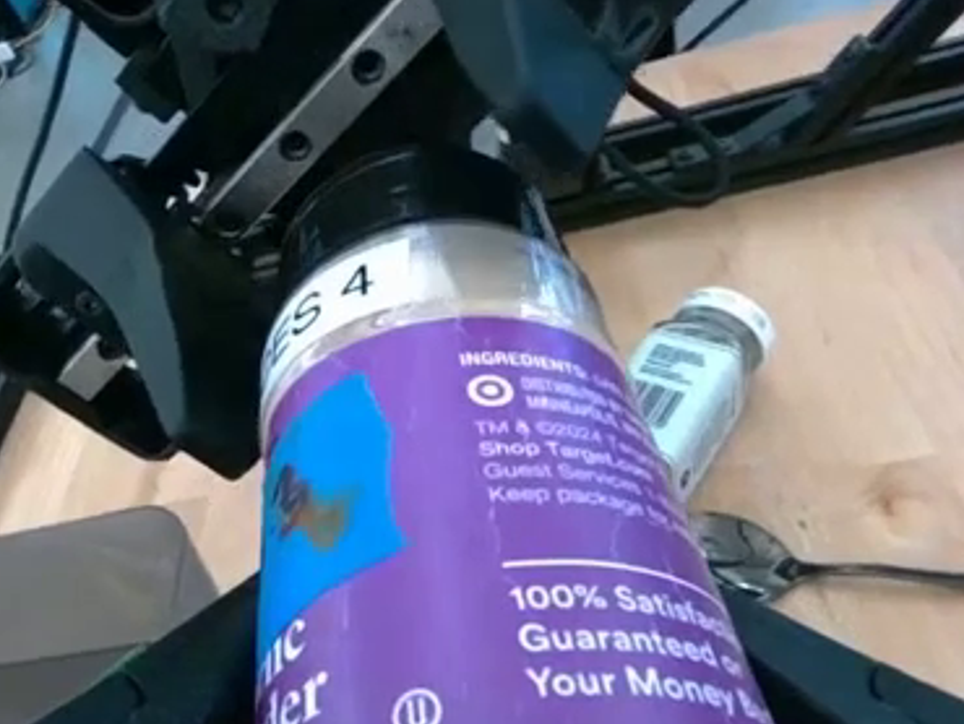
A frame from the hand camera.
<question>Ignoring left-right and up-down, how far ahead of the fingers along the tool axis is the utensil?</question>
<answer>The utensil lies ahead of the gripper tips, along the gripper axis, by 0.186 m.</answer>
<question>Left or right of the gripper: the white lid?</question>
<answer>In this image, the white lid sits on the gripper's right.</answer>
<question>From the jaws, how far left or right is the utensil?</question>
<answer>I need to move sideways to line up with the utensil, and the move is 0.129 m right.</answer>
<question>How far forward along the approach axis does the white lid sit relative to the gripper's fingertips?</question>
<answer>Measured along the approach axis, the fingertips are short of the white lid by 0.267 m.</answer>
